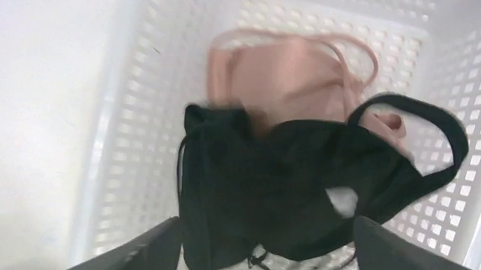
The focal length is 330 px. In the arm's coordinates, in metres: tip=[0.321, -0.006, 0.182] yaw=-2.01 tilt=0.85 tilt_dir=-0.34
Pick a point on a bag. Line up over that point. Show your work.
Bag: pixel (251, 190)
Going straight down, the gripper lands at: (282, 203)
Error right in the image ≈ -0.023 m
Error up in the image ≈ 0.010 m
Image right, in the arm's axes = (cos(yaw), sin(yaw)) = (cos(-2.01), sin(-2.01)) = (-0.425, -0.905)
Image up, in the arm's axes = (-sin(yaw), cos(yaw)) = (0.905, -0.425)
Move = error right × image right + error up × image up = -0.023 × (-0.425, -0.905) + 0.010 × (0.905, -0.425) = (0.019, 0.017) m
Target = tip + move = (0.321, -0.006) + (0.019, 0.017) = (0.340, 0.011) m
Length of the move = √(0.019² + 0.017²) = 0.025 m
Lined up to begin with (within 0.02 m)? 0.025 ≥ 0.02, so no
